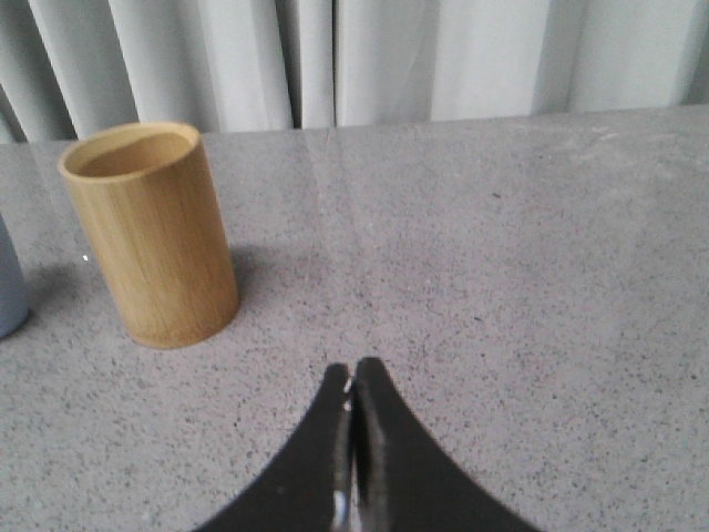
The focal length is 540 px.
The z-distance from the camera to the surface at (105, 305) is 41 cm.
Measured from the camera, the surface at (34, 294) is 42 cm away.
Depth-wise, the surface at (626, 208) exceeds the surface at (566, 505) by 21 cm.
The depth at the surface at (410, 421) is 9 cm.
In this image, the depth of the surface at (23, 161) is roughly 64 cm.
The vector from the surface at (410, 421) to the surface at (105, 305) has a length of 37 cm.
